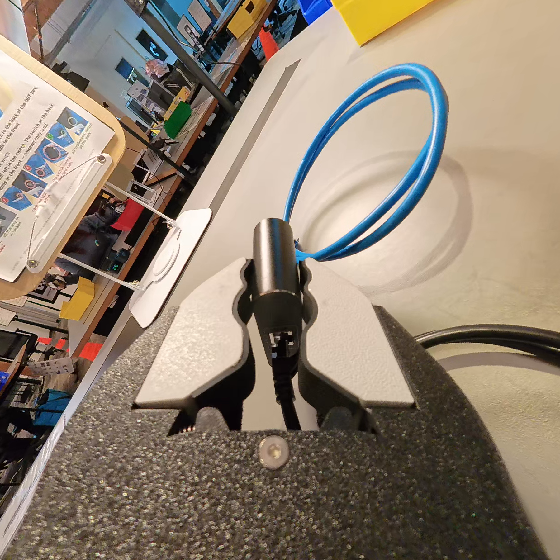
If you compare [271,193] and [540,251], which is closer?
[540,251]

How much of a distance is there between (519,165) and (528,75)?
7.4 centimetres

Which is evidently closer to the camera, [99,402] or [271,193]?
[99,402]

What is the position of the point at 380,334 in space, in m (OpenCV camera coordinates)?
(0.033, 0.018, 0.082)

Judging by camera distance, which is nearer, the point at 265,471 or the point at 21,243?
the point at 265,471

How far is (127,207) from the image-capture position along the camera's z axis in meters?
1.688

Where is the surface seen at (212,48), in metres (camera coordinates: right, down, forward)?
(-1.109, -3.832, 4.153)

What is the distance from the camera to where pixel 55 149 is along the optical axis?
14.84 inches

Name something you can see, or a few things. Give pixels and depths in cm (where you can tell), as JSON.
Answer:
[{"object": "black cord", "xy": [287, 400]}, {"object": "instruction board", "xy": [41, 163], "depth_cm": 37.2}, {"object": "small black switch", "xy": [276, 267], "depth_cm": 10.9}, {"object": "coiled blue ethernet cord", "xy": [397, 163]}, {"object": "pale tabletop", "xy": [462, 273], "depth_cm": 14.1}]

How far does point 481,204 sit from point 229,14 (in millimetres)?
5285

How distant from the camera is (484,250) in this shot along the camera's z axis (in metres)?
0.139

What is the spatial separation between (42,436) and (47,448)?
407.3 cm

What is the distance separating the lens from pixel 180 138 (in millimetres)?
1797

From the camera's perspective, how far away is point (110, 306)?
1.586 metres

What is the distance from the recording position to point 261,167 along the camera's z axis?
380 millimetres

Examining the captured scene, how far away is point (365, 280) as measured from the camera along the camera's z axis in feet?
0.586

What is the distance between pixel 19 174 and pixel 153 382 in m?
0.490

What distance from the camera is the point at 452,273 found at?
144 millimetres
